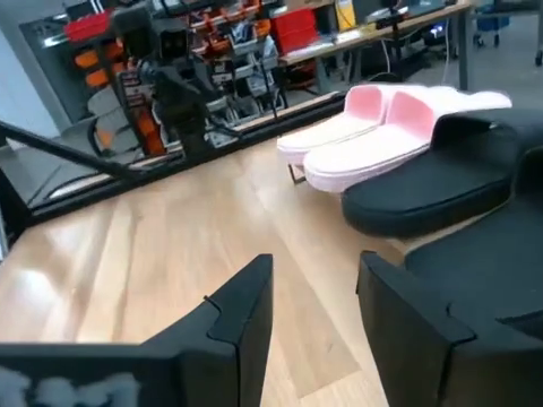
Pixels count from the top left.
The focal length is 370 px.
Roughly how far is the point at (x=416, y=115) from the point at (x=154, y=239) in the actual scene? Taking depth into account, the point at (x=416, y=115) and the point at (x=154, y=239) are 0.375 meters apart.
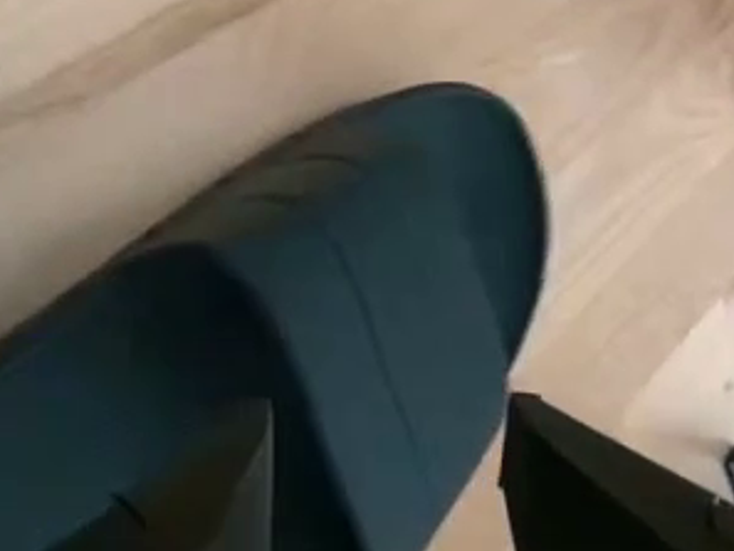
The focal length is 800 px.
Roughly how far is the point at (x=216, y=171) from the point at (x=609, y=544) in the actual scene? Taking depth into account, the point at (x=216, y=171) and the point at (x=609, y=544) are 0.155 meters apart.
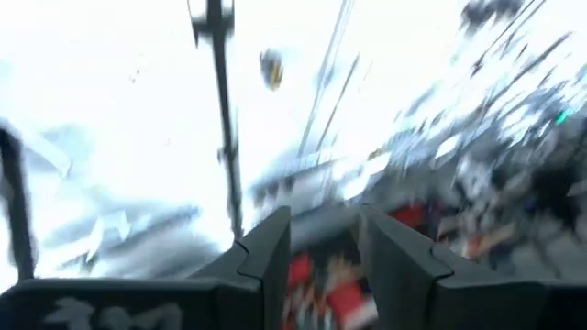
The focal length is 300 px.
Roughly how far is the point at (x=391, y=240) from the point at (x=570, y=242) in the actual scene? Taking depth into account, the point at (x=391, y=240) and the point at (x=570, y=242) are 4.265 meters apart.
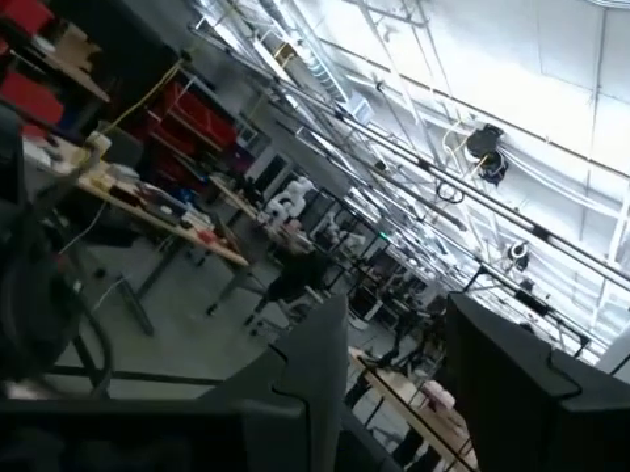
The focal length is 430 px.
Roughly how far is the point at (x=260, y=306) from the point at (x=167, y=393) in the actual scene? Taking depth into account, the point at (x=260, y=306) and the point at (x=167, y=393) are 2.063 meters apart.
